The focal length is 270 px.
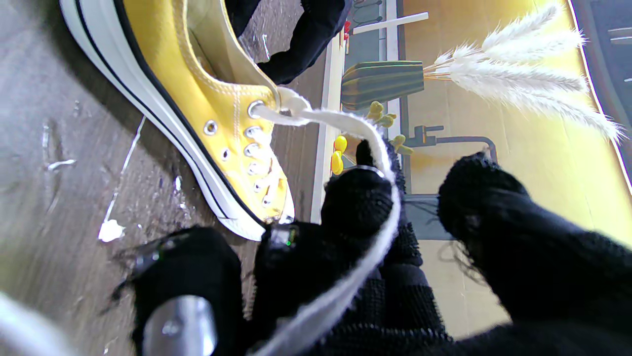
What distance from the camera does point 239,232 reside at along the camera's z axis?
0.26 m

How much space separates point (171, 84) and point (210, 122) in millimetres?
31

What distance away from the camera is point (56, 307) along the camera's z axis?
118 mm

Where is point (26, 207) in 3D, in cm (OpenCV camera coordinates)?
(-11.7, 1.0, 10.7)

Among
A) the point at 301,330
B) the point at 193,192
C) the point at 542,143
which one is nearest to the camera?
the point at 301,330

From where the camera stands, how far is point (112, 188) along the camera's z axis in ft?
0.48

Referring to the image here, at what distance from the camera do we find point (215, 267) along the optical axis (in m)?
0.06

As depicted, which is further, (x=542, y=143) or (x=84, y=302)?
(x=542, y=143)

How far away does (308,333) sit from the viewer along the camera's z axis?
0.06m

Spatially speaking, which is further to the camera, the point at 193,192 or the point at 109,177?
the point at 193,192

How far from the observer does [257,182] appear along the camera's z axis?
227 mm

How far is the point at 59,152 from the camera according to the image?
0.398 ft

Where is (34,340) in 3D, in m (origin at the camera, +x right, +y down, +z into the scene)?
(-0.116, 0.066, 0.109)

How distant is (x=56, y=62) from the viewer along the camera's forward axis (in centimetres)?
12.1

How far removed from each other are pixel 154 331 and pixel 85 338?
12.1 cm

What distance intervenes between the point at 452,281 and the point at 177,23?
53.1 cm

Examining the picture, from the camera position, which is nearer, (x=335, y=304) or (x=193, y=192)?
(x=335, y=304)

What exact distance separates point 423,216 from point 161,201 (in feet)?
1.53

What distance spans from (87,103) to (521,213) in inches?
7.21

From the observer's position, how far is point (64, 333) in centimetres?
12.1

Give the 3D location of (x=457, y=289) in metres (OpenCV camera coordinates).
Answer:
(0.254, 0.187, 0.472)

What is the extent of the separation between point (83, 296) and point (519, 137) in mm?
686

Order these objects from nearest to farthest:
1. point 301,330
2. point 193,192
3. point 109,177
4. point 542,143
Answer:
point 301,330 → point 109,177 → point 193,192 → point 542,143
